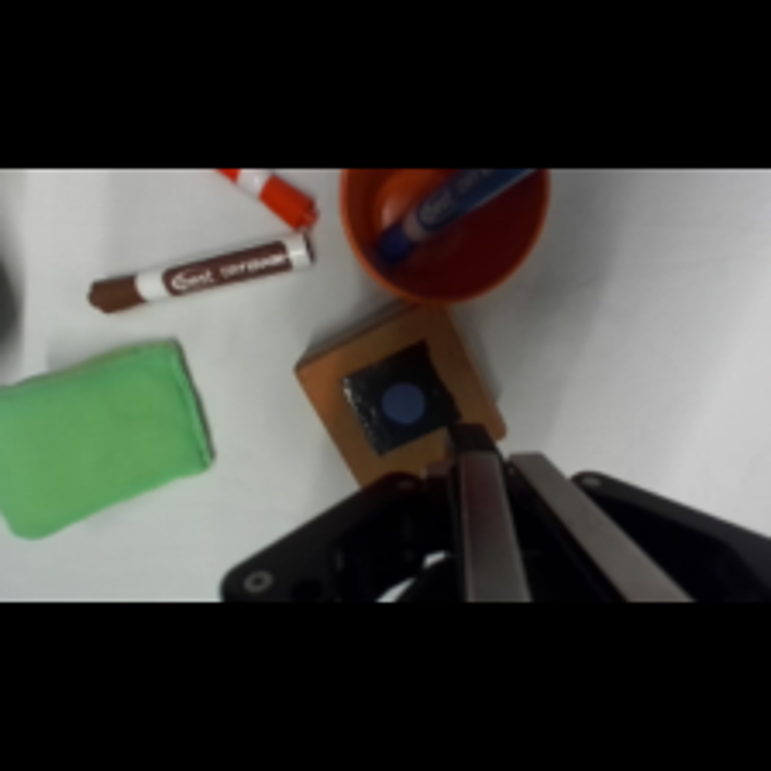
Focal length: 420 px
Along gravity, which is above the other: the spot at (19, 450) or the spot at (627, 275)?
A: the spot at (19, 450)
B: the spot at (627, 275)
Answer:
A
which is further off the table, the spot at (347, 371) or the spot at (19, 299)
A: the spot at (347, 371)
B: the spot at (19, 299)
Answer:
A
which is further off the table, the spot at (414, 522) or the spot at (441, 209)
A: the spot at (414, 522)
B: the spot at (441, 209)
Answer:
A
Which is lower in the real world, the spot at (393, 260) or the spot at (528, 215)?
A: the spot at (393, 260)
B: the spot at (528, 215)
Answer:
A
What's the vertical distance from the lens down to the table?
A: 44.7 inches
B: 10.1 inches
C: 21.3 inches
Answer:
B
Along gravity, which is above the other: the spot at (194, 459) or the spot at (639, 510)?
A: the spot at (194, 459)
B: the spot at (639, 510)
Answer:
B
